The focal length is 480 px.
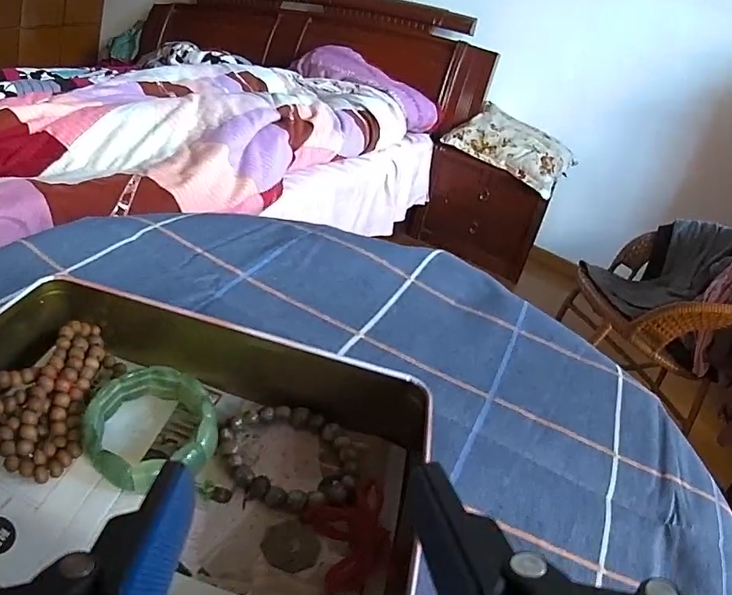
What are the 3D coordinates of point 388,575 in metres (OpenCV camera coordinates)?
(0.011, 0.103, 0.158)

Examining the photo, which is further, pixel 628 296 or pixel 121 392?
pixel 628 296

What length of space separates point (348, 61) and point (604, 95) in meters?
1.179

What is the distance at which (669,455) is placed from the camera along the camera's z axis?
0.873 ft

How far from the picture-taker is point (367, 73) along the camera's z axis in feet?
6.175

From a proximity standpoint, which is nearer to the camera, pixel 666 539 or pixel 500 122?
pixel 666 539

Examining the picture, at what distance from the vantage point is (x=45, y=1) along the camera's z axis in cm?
218.0

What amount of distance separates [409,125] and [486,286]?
1.556m

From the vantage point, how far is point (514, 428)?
26.3 centimetres

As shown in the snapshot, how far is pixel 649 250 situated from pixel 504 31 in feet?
4.392

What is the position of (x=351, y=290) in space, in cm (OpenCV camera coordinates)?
(-1.1, -0.5, 34.4)

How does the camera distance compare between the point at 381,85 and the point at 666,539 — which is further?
the point at 381,85

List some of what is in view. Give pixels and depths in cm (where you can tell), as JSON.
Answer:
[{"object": "red tassel", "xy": [362, 539], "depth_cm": 17.2}, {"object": "darker bead bracelet", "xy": [292, 455]}, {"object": "checked tablecloth", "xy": [531, 380], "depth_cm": 30.6}, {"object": "green bangle", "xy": [150, 425]}]

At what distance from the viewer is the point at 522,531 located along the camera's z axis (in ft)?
0.659

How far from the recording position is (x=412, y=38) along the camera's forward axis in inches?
78.48

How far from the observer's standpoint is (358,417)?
0.221m

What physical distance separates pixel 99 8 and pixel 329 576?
382.2cm

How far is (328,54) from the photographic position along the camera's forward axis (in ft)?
6.424
